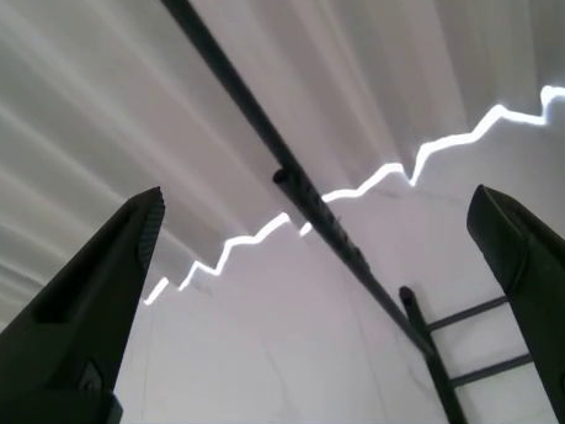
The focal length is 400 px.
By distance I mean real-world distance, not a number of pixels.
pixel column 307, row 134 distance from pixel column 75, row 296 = 112.4 cm
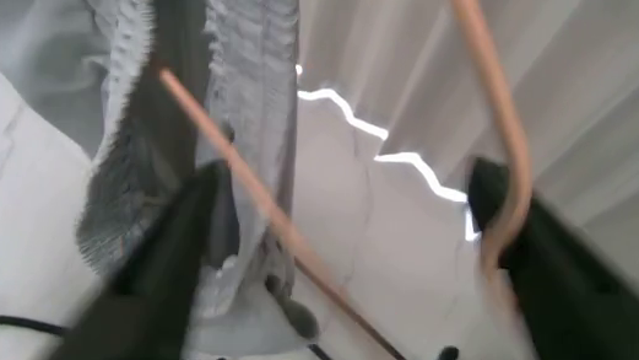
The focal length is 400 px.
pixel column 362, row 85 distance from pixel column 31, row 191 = 110.8 cm
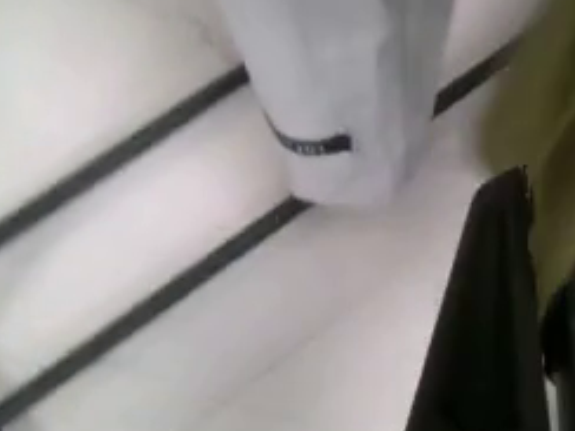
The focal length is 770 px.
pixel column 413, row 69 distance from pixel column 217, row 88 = 36.5 cm
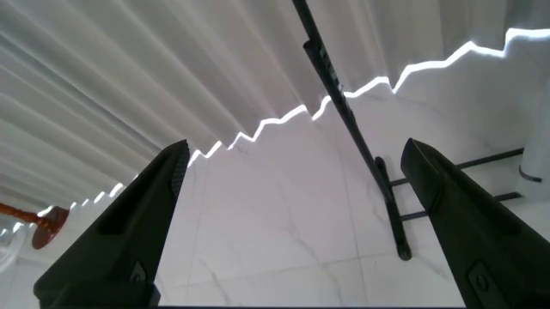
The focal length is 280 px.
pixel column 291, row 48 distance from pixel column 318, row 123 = 40.8 cm
